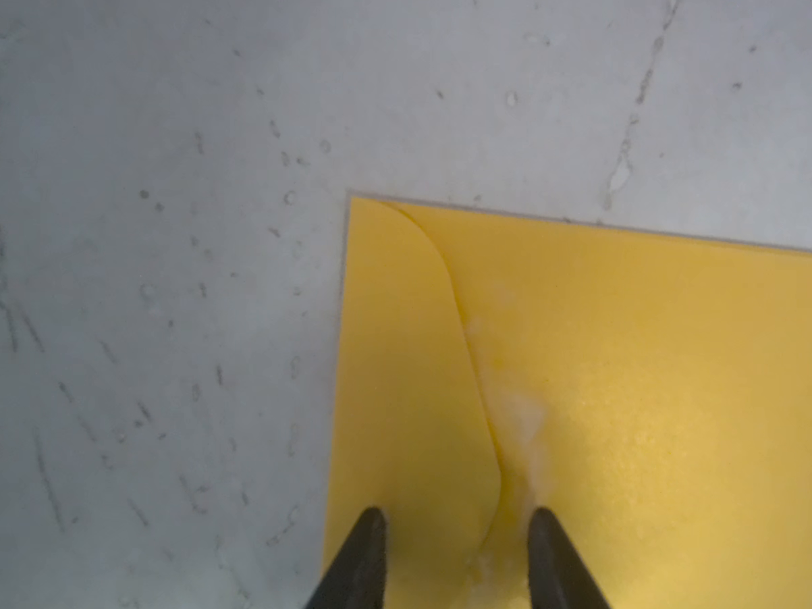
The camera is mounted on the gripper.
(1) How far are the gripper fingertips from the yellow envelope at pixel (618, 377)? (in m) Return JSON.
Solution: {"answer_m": 0.045}
